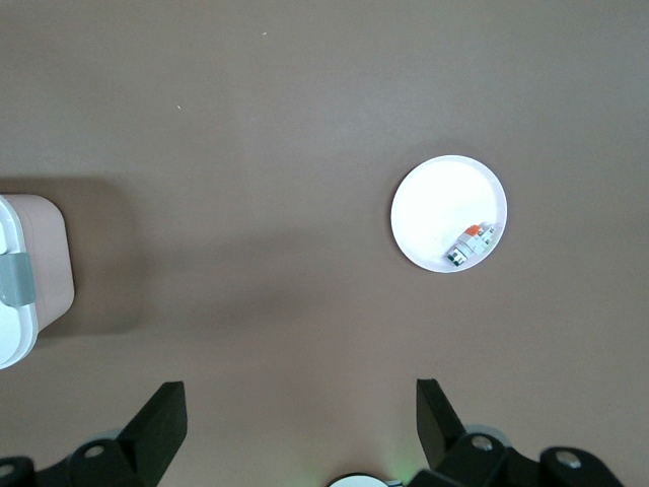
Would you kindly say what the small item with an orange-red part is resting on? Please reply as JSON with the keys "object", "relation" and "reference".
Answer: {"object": "small item with an orange-red part", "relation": "on", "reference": "round white disc"}
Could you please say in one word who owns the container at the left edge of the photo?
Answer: Unknown
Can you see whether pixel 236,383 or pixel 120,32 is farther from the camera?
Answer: pixel 236,383
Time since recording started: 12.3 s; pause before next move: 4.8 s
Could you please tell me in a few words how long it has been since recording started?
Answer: 12.3 seconds
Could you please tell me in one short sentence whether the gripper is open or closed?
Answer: The gripper is open.
